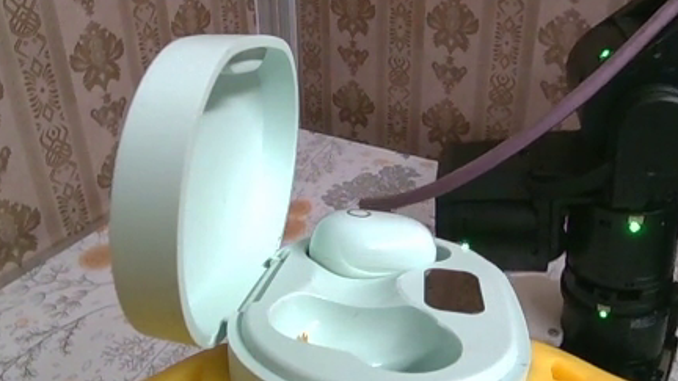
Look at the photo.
Horizontally in the image, the lid located at (207, 146) is, relative to the seated earbud located at (353, 242), to the left.
The way the seated earbud located at (353, 242) must go, vertically in the frame, to land at the lid located at (207, 146) is up.
